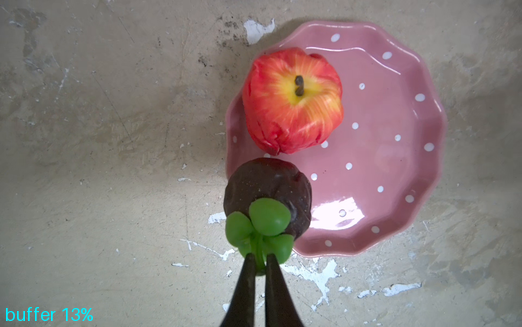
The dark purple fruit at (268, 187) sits 10.6 centimetres from the camera.
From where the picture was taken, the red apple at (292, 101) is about 10.7 centimetres away.
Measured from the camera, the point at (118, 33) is 17.8 centimetres away.
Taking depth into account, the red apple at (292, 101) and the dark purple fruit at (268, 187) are 4.9 centimetres apart.
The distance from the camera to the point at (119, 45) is 17.9 centimetres.
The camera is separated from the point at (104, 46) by 18.0 centimetres.
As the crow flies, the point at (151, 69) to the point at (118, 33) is 4.4 centimetres.
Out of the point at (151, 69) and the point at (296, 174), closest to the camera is the point at (296, 174).
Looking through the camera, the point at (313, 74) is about 10.8 centimetres away.
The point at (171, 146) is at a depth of 18.8 centimetres.
